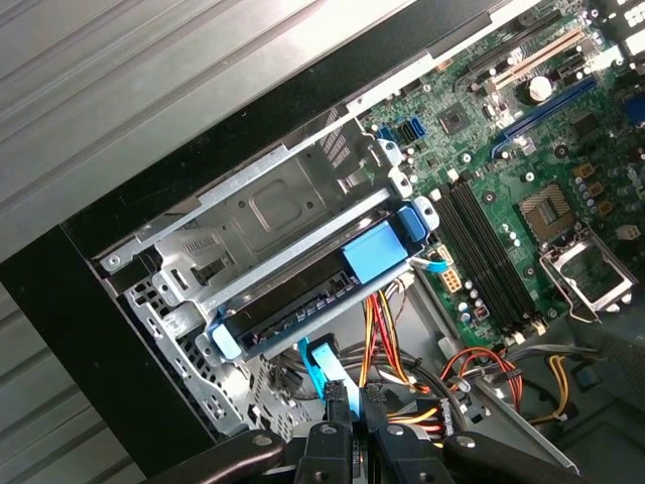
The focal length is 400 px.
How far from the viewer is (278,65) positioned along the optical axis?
0.343 m

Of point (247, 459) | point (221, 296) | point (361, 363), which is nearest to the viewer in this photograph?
point (247, 459)

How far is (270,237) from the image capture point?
353 mm

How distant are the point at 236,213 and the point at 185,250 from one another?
120 millimetres

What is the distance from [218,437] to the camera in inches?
7.36

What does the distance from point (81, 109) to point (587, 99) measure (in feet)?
1.440

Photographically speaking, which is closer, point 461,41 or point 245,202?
point 461,41

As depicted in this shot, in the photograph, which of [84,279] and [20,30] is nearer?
[84,279]

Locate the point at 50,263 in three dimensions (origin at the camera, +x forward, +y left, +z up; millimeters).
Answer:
(170, 117, -7)

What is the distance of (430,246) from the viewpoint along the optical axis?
0.348 metres

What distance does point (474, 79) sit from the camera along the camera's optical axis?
33.9cm

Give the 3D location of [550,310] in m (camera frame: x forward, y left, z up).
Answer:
(0.361, -0.208, -0.058)

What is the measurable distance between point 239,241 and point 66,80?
0.197 meters

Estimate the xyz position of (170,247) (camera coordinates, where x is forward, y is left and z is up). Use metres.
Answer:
(0.208, 0.079, 0.000)

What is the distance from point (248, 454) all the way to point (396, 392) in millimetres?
295

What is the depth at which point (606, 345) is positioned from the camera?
337mm

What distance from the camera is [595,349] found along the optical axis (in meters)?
0.358

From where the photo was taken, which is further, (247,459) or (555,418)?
(555,418)

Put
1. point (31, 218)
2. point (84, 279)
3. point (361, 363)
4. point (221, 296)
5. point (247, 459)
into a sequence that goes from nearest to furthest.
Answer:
point (247, 459) → point (84, 279) → point (221, 296) → point (361, 363) → point (31, 218)

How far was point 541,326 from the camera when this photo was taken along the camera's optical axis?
0.342 metres

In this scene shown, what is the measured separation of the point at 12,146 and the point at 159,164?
0.255m

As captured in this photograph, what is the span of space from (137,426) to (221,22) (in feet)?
1.029

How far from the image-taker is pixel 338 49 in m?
0.171
